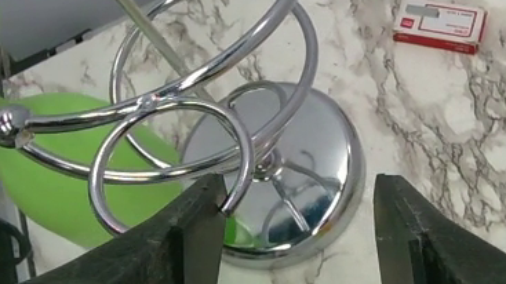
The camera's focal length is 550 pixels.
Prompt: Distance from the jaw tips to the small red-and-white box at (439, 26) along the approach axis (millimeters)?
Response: 254 mm.

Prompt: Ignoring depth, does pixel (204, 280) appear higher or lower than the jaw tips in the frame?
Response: Lower.

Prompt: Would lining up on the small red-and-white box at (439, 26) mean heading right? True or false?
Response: True

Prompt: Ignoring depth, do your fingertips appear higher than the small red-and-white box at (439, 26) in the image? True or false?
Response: False.

